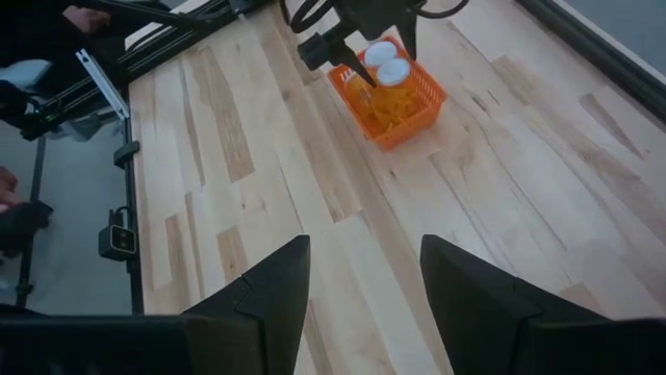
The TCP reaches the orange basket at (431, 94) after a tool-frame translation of 120 mm right, 16 mm up and 378 mm forward.
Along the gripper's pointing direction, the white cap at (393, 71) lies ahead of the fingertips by 377 mm.
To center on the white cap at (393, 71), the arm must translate right.
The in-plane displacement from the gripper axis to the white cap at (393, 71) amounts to 67 mm right and 46 mm up.
